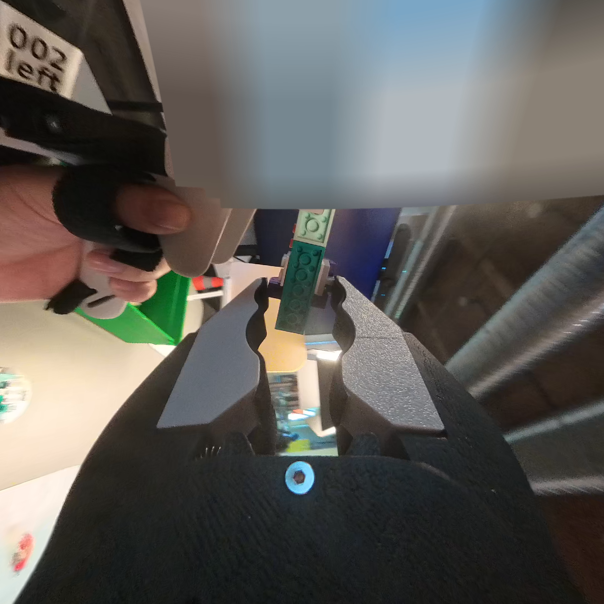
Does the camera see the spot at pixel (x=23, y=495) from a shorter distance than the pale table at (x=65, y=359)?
yes
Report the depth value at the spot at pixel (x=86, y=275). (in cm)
Its depth is about 13.8 centimeters.
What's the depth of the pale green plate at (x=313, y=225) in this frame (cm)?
About 11.8 centimeters from the camera.
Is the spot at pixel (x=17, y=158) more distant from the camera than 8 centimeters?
yes
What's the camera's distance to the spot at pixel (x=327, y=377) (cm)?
65.1 centimeters from the camera.
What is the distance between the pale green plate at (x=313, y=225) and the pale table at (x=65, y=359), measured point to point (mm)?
Around 434 millimeters.
